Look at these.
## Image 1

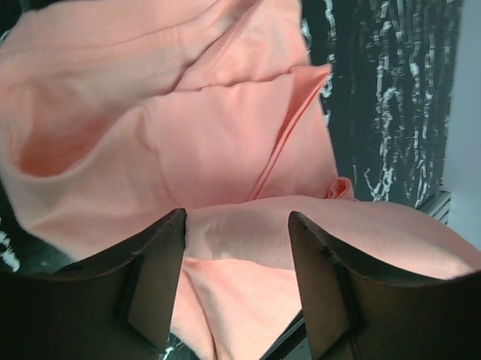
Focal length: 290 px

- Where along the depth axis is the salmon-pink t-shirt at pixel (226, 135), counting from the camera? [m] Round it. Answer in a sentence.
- The range from the camera to the salmon-pink t-shirt at pixel (226, 135) is 0.20m.
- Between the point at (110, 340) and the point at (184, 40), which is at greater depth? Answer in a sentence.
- Of the point at (110, 340) and the point at (184, 40), the one farther from the camera is the point at (184, 40).
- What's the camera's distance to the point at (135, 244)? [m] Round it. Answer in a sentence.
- The point at (135, 244) has a depth from the camera of 0.10m.
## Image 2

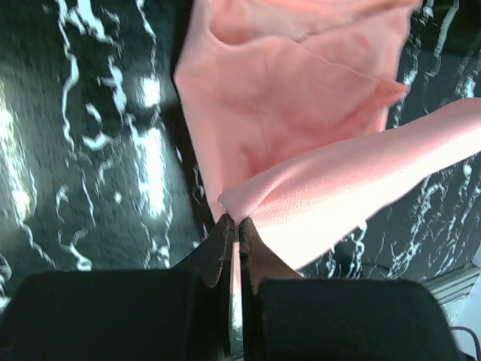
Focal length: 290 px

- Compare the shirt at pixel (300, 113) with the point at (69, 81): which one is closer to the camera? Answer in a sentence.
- Looking at the shirt at pixel (300, 113) and the point at (69, 81), the camera sits closer to the point at (69, 81).
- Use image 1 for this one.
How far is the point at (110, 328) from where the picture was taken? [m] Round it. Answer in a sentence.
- In camera coordinates, the point at (110, 328) has a depth of 0.07m.
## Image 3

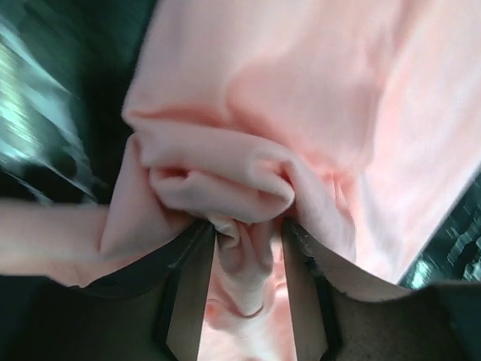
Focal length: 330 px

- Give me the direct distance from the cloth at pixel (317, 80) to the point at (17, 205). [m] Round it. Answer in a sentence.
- As the crow flies, the cloth at pixel (317, 80) to the point at (17, 205) is 0.13m.
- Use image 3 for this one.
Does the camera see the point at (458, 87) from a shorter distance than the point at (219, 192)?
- Nope
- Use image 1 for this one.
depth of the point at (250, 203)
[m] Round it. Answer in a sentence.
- Relative to the camera, the point at (250, 203) sits at a depth of 0.19m.
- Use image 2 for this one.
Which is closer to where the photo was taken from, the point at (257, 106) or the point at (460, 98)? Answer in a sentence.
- For the point at (257, 106) versus the point at (460, 98), closer to the camera is the point at (257, 106).
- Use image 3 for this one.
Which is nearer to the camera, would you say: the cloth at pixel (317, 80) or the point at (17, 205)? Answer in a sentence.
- Weighing the cloth at pixel (317, 80) against the point at (17, 205) for camera distance, the nearer is the point at (17, 205).
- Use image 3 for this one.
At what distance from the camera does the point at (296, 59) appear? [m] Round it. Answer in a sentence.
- The depth of the point at (296, 59) is 0.14m.
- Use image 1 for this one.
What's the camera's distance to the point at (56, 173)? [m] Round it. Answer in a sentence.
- The distance between the lens and the point at (56, 173) is 0.14m.
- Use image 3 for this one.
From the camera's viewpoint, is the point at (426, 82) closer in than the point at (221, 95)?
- Nope
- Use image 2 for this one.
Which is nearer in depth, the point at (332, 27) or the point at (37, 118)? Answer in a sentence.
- From the camera's viewpoint, the closer of the point at (332, 27) and the point at (37, 118) is the point at (37, 118).
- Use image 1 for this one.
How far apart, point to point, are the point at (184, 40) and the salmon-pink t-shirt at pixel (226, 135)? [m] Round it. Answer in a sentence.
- As the crow flies, the point at (184, 40) to the salmon-pink t-shirt at pixel (226, 135) is 0.06m.
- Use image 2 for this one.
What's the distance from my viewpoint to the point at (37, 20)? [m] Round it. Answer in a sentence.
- The camera sees the point at (37, 20) at a depth of 0.17m.
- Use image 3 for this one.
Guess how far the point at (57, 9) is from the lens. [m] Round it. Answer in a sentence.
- The point at (57, 9) has a depth from the camera of 0.10m.
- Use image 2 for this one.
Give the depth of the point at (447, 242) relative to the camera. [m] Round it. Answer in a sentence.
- The range from the camera to the point at (447, 242) is 0.54m.
